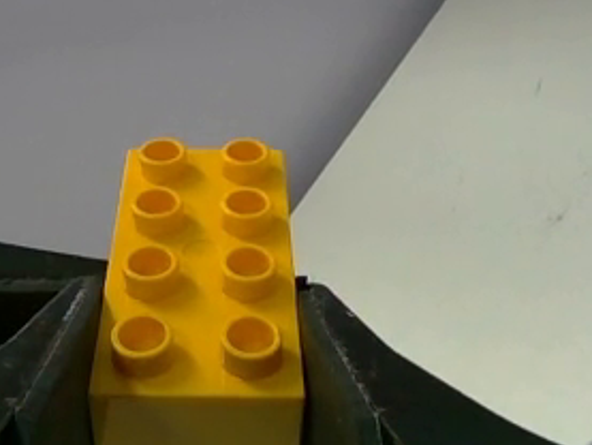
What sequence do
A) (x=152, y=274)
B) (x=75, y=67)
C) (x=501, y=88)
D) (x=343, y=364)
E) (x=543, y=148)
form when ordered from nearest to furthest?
(x=343, y=364) → (x=152, y=274) → (x=543, y=148) → (x=501, y=88) → (x=75, y=67)

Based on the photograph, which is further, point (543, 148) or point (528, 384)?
point (543, 148)

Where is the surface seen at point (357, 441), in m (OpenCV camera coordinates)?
(0.006, 0.021, 0.085)

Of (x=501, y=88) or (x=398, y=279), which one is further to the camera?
(x=501, y=88)

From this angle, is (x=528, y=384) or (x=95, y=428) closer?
(x=95, y=428)

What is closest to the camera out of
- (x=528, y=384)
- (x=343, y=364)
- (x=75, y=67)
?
(x=343, y=364)

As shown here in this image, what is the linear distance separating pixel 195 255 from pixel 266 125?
0.700 metres

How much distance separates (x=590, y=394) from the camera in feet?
1.567

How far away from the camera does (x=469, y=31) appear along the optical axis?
2.534 ft

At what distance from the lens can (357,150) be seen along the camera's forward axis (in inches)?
31.02

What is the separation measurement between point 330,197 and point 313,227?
33 millimetres

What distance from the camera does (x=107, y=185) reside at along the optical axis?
77.7cm

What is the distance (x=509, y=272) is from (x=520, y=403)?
0.096m

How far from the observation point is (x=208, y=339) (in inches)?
5.03

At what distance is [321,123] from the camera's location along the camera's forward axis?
86.3cm

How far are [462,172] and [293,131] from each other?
23.5 cm

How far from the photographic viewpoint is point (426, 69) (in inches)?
30.87

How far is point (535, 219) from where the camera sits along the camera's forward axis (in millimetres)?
581

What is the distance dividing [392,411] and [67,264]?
0.113m

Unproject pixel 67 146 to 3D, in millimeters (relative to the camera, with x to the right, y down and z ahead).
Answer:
(-209, -69, 750)

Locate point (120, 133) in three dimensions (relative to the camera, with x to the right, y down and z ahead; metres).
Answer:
(-0.163, -0.083, 0.770)

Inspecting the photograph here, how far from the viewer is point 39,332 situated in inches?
4.47

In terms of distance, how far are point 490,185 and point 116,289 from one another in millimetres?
526
